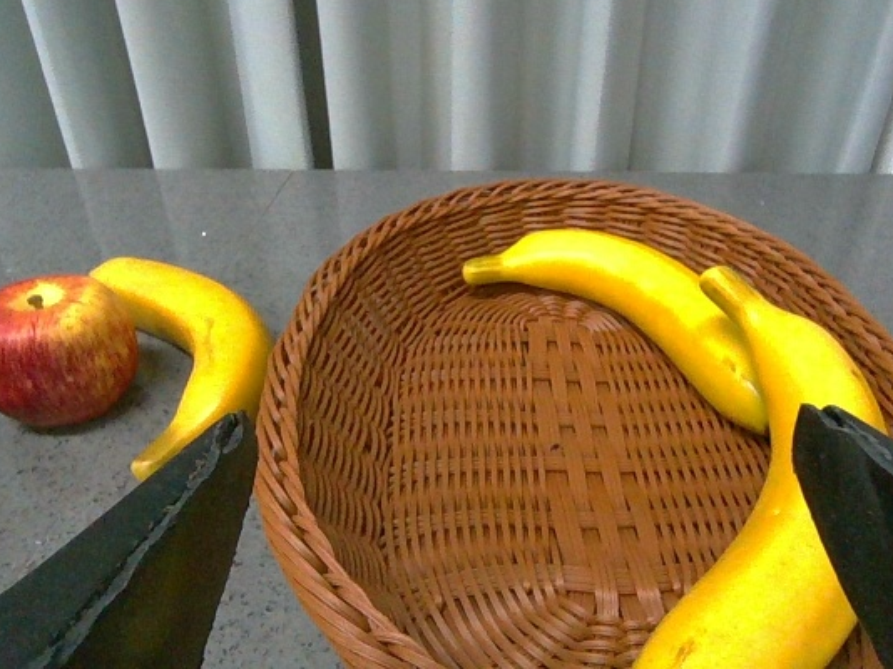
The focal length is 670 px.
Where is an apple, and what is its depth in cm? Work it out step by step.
Position in the image: (51, 342)
Edges: (40, 278), (61, 425)
Apparent size = sqrt((61 - 40)^2 + (425 - 278)^2) = 148 px
Real size ≈ 7.2 cm
Distance from the camera = focal length * real size / apparent size = 670 * 7.2 / 148 = 32.6 cm
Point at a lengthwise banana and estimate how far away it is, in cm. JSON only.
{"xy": [768, 609], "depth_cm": 18.0}
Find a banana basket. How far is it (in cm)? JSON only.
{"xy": [495, 480], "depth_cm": 28.2}
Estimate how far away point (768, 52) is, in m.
0.588
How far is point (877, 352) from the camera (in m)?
0.272
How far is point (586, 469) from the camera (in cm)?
28.7
